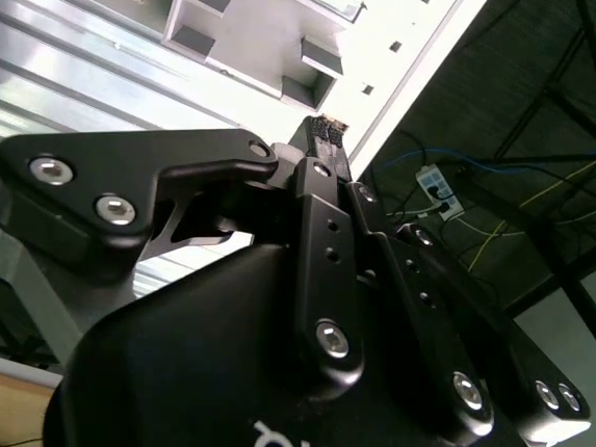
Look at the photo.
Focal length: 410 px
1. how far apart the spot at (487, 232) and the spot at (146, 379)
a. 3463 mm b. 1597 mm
b
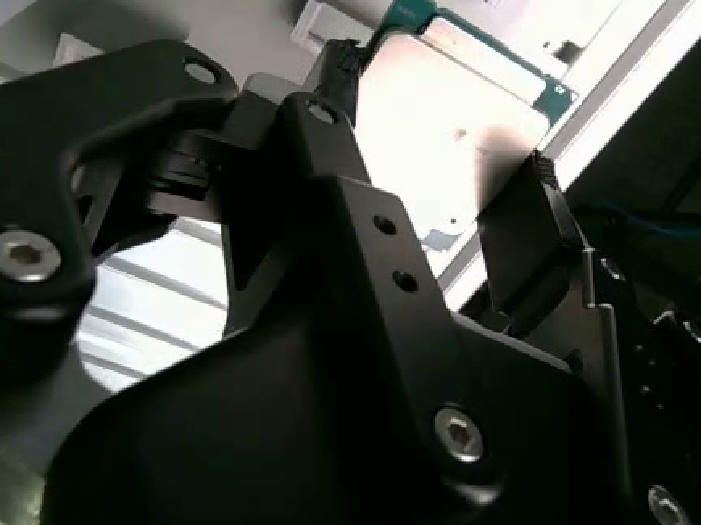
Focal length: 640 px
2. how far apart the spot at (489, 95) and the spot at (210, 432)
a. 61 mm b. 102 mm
b
